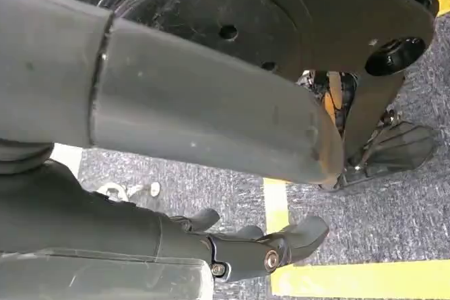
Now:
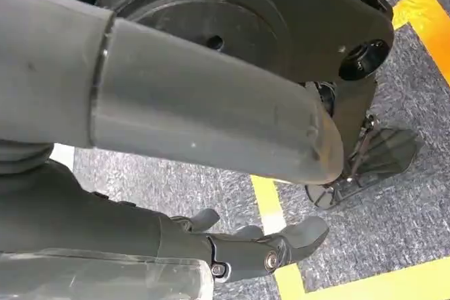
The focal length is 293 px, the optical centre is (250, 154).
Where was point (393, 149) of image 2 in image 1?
[409, 144]
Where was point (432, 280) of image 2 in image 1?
[418, 279]
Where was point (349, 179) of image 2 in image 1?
[358, 167]
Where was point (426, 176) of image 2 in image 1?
[437, 177]
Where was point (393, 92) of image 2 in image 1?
[423, 84]
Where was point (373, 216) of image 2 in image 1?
[374, 207]
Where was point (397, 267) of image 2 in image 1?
[386, 259]
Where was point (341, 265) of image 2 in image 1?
[333, 248]
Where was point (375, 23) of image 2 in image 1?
[416, 19]
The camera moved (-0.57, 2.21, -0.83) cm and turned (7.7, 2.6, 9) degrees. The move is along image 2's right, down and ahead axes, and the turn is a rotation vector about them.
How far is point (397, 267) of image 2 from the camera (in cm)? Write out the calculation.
Match in image 1: (386, 259)
Lens distortion: small
Without the rotation = (386, 259) rotated by (-7.7, -2.6, -9) degrees = (395, 280)
Shift in y = 280 - 267 = 13 px
Pixels from centre = 280 - 154 = 126 px
Depth = (focal length * move down - pixels from centre * move ahead) / shift = (293 * 2.21 - 126 * (-0.83)) / 13 = (647.53 - (-104.58)) / 13 = 752.11 / 13 = 57.9 cm
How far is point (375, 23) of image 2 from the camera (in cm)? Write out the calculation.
Match in image 1: (416, 19)
Lens distortion: small
Without the rotation = (416, 19) rotated by (-7.7, -2.6, -9) degrees = (372, 45)
Shift in y = 45 - 23 = 22 px
Pixels from centre = 45 - 154 = -109 px
Depth = (focal length * move down - pixels from centre * move ahead) / shift = (293 * 2.21 - (-109) * (-0.83)) / 22 = (647.53 - 90.47) / 22 = 557.06 / 22 = 25.3 cm
